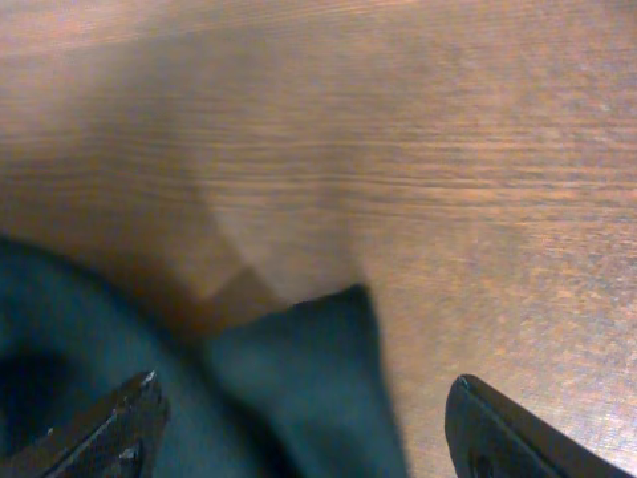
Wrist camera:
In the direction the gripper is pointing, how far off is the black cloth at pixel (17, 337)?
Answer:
~10.5 cm.
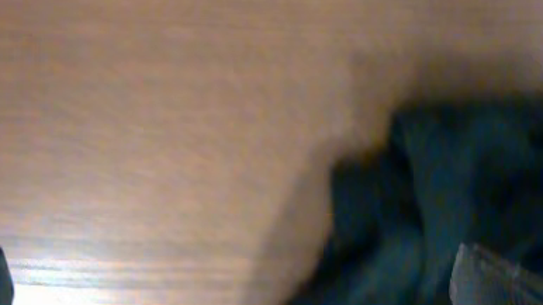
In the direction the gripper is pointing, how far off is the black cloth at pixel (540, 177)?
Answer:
~15.0 cm.
